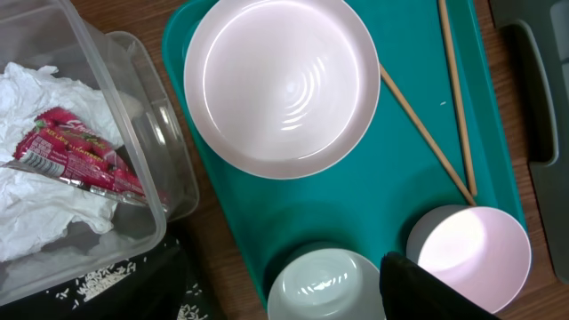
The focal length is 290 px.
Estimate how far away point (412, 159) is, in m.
0.31
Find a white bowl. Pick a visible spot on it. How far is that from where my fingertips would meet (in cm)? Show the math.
Where the fingertips would meet: at (282, 262), depth: about 9.5 cm
White bowl: at (468, 247), depth: about 32.9 cm
Ahead = object depth - fingertip depth = 32.9 - 9.5 = 23.4 cm
Right of the fingertips: about 21.2 cm
Down from the fingertips: about 6.6 cm
Straight-line distance = sqrt(ahead^2 + right^2 + down^2) = sqrt(23.4^2 + 21.2^2 + 6.6^2) = 32.3 cm
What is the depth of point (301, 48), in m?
0.29
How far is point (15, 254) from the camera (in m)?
0.28
